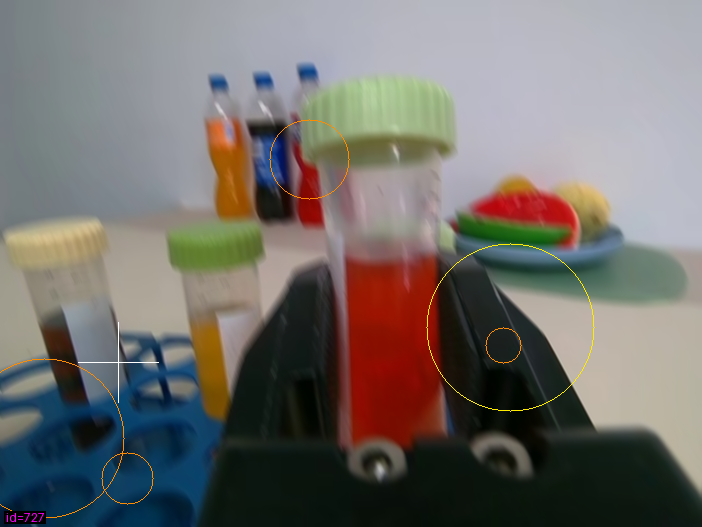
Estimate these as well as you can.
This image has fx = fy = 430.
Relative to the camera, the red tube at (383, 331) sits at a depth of 9 centimeters.
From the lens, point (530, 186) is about 55 centimeters away.
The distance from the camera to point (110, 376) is 18 centimeters.
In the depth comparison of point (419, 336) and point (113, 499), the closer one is point (419, 336).
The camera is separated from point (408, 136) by 8 centimeters.
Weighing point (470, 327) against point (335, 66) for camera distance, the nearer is point (470, 327).
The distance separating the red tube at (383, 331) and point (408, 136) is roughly 4 centimeters.
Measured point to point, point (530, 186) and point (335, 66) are 35 centimeters apart.
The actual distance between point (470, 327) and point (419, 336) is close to 2 centimeters.
